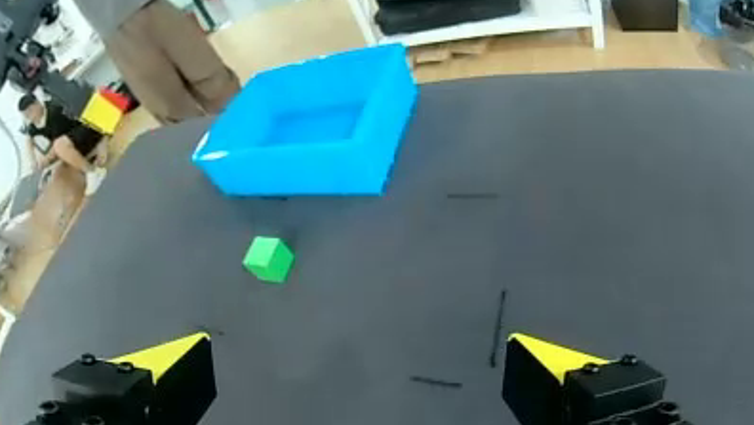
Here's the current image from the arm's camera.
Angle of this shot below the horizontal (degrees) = 45
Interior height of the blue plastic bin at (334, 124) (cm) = 7.0
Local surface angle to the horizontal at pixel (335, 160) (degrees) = 88
